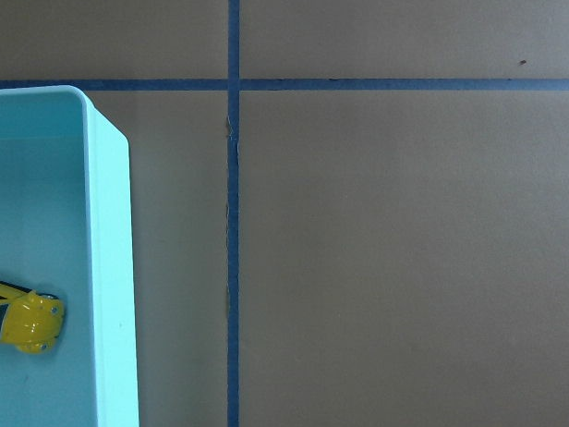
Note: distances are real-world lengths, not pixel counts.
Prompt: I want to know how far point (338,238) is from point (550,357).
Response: 21.5 centimetres

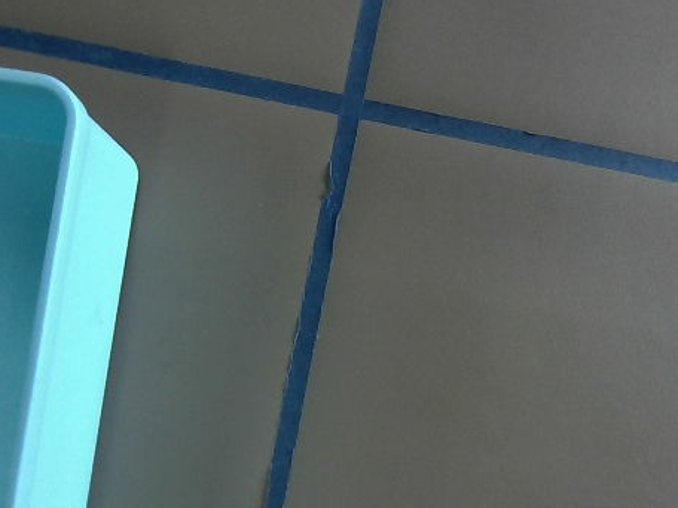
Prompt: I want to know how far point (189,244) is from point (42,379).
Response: 11.2 centimetres

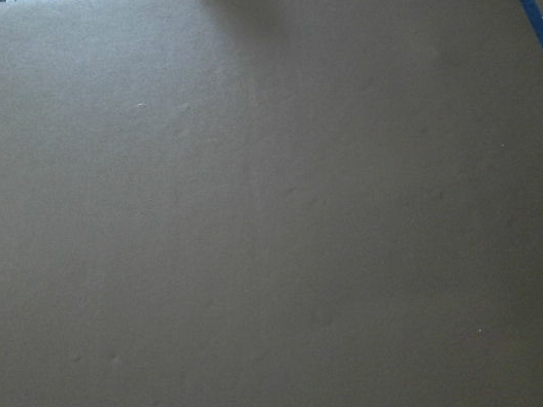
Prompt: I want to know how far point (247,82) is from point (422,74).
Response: 10.6 centimetres

